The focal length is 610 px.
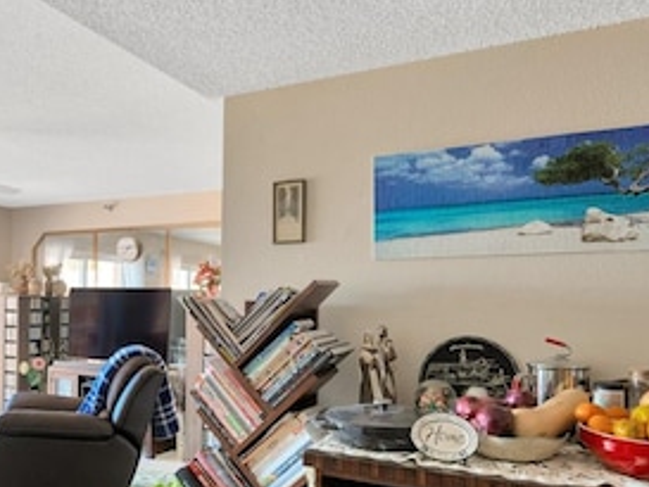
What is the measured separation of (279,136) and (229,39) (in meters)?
0.42

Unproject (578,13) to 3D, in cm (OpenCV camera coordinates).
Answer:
(60, -56, 173)

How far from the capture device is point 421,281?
1886 mm

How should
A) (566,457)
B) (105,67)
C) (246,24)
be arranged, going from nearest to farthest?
(566,457) → (246,24) → (105,67)

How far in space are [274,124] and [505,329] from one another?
0.96 meters

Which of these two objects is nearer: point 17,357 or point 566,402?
point 566,402

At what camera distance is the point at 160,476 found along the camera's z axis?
4.07 meters

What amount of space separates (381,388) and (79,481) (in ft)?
6.81

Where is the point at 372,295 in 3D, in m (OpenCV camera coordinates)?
(0.12, 0.17, 1.93)

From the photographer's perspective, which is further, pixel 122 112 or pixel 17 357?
pixel 17 357

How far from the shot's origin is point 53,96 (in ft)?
8.94

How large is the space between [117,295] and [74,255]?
0.92 metres

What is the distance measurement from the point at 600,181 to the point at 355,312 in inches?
28.6

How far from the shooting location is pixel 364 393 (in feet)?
5.94

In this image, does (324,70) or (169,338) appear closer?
(324,70)

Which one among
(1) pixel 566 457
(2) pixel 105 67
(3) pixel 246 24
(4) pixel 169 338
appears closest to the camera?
(1) pixel 566 457

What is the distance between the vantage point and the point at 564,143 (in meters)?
1.79

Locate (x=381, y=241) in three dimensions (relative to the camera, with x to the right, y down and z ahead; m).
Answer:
(0.15, 0.00, 1.92)

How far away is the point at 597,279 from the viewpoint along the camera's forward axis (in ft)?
5.74

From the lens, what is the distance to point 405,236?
1902 millimetres

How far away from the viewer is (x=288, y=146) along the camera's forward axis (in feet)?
6.75

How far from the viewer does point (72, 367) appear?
197 inches

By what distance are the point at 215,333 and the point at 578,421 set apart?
0.90 metres
